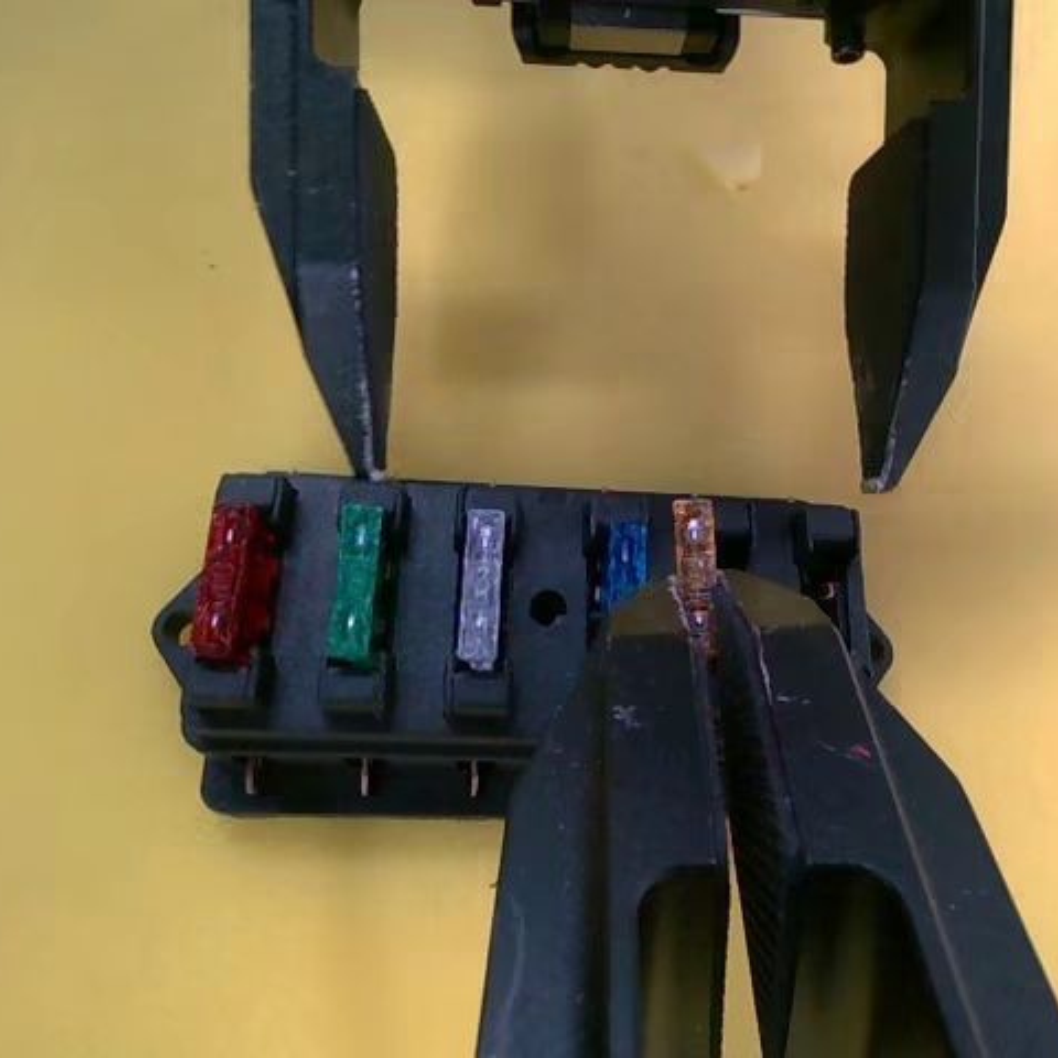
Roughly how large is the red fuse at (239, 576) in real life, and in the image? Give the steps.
True span ≈ 2.1 cm
Edge pixels: (225, 661), (251, 505)
Span in the image = √((251 - 225)² + (661 - 505)²) = 158 px
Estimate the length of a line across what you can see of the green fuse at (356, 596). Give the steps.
True span ≈ 2.2 cm
Edge pixels: (350, 664), (365, 506)
Span in the image = √((365 - 350)² + (664 - 506)²) = 159 px
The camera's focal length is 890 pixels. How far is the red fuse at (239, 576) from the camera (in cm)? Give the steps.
Depth = focal length × true span / span in the image = 890 × 2.1 / 158 = 11.8 cm
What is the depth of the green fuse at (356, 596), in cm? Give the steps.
Depth = focal length × true span / span in the image = 890 × 2.2 / 159 = 12.3 cm
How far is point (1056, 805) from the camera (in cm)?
14.3
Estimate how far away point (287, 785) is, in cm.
12.5
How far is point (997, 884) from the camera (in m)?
0.061
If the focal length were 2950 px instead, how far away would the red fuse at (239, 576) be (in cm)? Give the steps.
Depth = focal length × true span / span in the image = 2950 × 2.1 / 158 = 39.2 cm
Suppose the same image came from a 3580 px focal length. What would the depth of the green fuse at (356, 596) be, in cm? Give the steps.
Depth = focal length × true span / span in the image = 3580 × 2.2 / 159 = 49.5 cm
